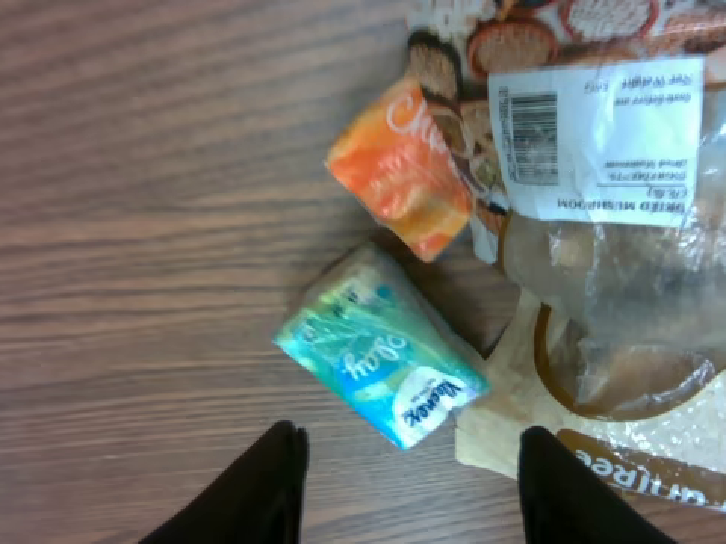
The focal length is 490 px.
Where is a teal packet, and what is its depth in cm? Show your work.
Location: (365, 334)
Endpoints: (314, 282), (447, 414)
Size in pixels = sqrt((447 - 314)**2 + (414 - 282)**2) = 187 px
Actual size ~ 7.5 cm
Distance from the camera = focal length * actual size / size in pixels = 490 * 7.5 / 187 = 19.7 cm
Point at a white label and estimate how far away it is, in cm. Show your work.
Location: (595, 126)
Endpoints: (496, 142), (698, 142)
Size in pixels = 698 - 496 = 202 px
Actual size ~ 4.8 cm
Distance from the camera = focal length * actual size / size in pixels = 490 * 4.8 / 202 = 11.6 cm
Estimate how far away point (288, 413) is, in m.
0.229
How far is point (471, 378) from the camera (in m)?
0.192
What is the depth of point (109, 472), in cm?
23.9
